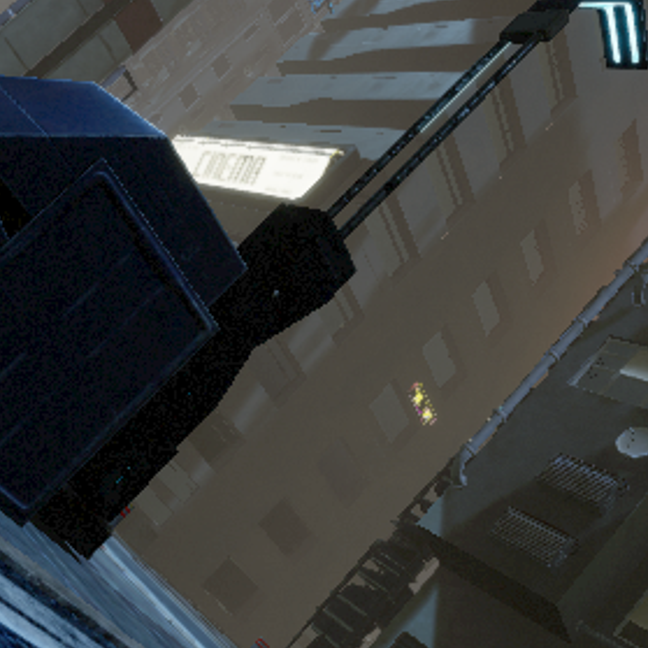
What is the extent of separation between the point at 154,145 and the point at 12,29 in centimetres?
1654

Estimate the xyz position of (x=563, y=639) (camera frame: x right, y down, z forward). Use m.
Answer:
(4.09, 5.46, 12.31)

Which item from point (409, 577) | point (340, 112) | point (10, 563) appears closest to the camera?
point (10, 563)

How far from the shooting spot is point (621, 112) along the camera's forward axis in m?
32.9

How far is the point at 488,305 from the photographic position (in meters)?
31.6

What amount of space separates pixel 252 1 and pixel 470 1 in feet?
86.2

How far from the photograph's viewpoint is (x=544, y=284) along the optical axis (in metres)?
33.1

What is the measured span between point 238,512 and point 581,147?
64.1ft

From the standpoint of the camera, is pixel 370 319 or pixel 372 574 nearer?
pixel 372 574

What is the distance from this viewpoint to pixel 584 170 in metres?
32.3

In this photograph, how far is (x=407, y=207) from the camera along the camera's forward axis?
26.5 metres

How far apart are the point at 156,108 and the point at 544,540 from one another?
142 feet

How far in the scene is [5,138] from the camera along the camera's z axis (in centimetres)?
354

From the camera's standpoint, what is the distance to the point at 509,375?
107 feet

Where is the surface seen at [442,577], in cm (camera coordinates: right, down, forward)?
(231, 502, 1414)

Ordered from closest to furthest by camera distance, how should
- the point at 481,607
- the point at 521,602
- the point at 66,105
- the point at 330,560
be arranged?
1. the point at 66,105
2. the point at 521,602
3. the point at 481,607
4. the point at 330,560

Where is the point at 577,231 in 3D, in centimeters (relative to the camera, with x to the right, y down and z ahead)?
(1060, -349, 3423)

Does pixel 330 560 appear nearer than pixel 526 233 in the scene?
Yes

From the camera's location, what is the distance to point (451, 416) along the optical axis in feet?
101

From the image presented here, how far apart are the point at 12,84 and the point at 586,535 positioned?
11023mm

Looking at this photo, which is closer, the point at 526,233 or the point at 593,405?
the point at 593,405

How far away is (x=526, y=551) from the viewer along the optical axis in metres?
12.1

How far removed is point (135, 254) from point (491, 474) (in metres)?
10.9
